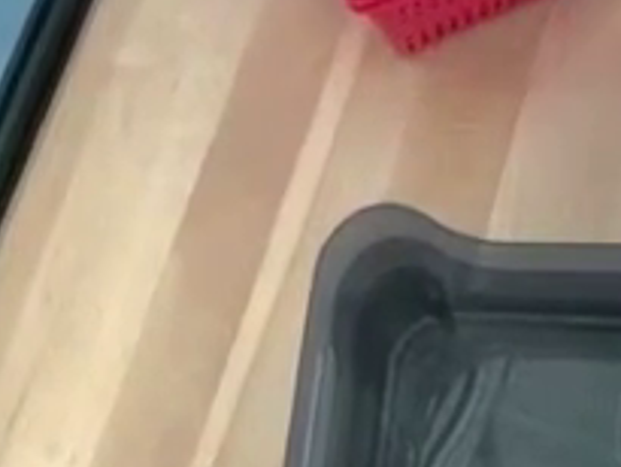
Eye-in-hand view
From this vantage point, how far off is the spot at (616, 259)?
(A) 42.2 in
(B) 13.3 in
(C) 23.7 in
(B)
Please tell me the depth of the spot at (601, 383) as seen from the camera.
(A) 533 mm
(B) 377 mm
(B)
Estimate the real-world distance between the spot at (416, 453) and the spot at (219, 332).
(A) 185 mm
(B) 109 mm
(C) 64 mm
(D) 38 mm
(B)
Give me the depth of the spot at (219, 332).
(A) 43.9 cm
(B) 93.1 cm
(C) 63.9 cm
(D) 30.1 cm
(A)
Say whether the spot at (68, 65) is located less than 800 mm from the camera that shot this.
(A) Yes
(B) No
(A)
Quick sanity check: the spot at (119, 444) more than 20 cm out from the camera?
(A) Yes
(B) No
(A)
